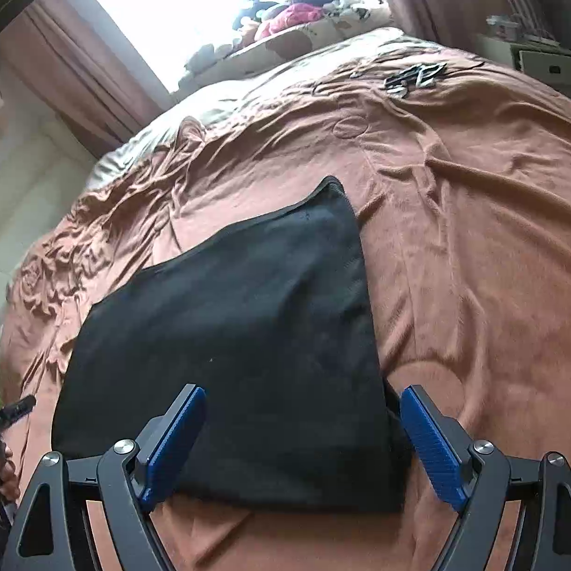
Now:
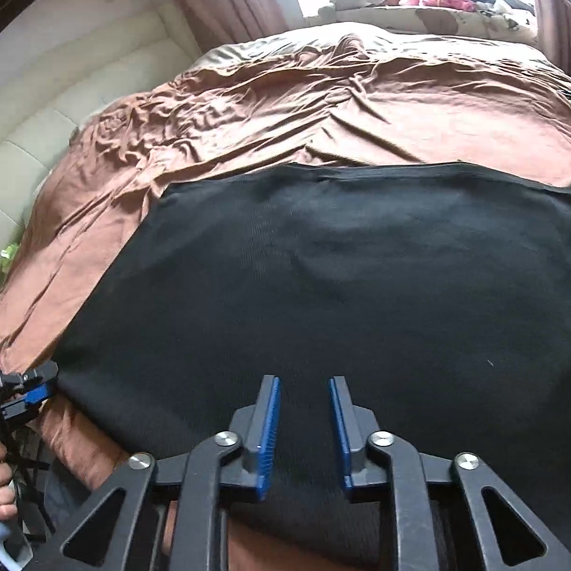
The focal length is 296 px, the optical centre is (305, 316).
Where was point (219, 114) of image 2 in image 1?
[96, 258]
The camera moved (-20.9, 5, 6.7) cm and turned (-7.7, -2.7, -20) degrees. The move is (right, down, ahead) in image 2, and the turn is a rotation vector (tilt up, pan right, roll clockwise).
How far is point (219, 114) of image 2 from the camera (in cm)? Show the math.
In image 1: (96, 258)
Lens distortion: too large to triangulate
Depth ≈ 47.0 cm
